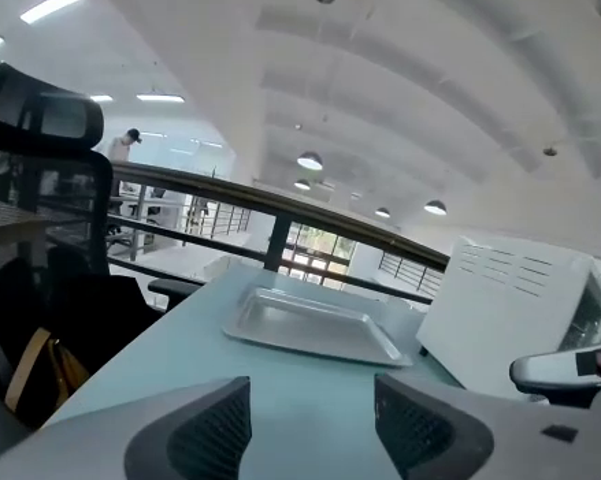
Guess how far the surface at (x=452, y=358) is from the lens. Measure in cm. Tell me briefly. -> It's roughly 26.6 centimetres from the lens.
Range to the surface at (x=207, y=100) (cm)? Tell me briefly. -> It's 276.2 centimetres away.
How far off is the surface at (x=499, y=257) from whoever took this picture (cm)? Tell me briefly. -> Close to 25.3 centimetres.
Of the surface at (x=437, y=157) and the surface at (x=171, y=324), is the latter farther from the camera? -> No
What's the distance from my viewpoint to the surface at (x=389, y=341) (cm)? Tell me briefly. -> The camera is 35.9 centimetres from the surface at (x=389, y=341).
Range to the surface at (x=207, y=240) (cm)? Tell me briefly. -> Maybe 77.7 centimetres.
